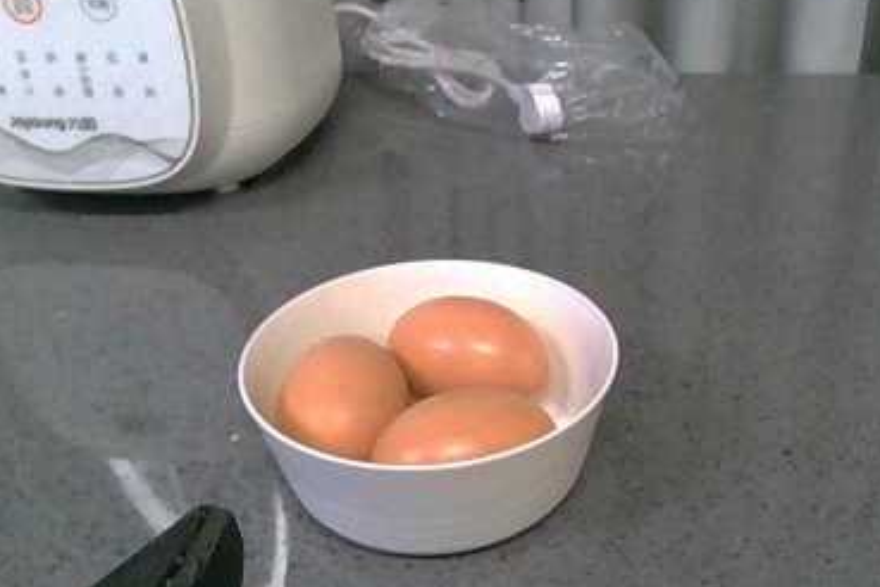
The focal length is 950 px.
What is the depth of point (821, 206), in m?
0.51
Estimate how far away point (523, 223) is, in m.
0.49
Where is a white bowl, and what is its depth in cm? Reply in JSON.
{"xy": [451, 509], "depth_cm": 26.2}
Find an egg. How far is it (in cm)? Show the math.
Location: (459, 425)
Edges: (382, 433), (546, 416)
Apparent span = √((546 - 382)² + (433 - 416)²) = 165 px
Physical span ≈ 4.8 cm
Depth = focal length × physical span / apparent span = 950 × 4.8 / 165 = 27.6 cm
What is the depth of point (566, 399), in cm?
32.1
